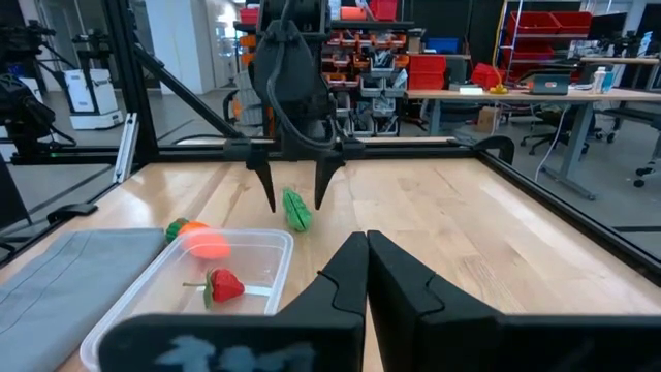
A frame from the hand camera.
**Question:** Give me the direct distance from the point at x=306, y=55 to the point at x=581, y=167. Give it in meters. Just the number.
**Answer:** 3.1

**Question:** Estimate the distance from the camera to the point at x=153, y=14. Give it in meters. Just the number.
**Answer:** 4.3

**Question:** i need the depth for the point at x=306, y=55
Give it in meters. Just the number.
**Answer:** 0.3

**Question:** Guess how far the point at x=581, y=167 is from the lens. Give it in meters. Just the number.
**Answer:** 2.7

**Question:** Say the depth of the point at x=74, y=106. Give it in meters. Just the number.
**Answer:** 3.4

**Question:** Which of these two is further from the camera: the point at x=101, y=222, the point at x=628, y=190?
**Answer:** point at x=628, y=190

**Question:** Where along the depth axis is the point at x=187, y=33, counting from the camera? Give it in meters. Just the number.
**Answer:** 4.4

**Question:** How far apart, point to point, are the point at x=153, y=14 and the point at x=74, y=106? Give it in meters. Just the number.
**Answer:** 1.7

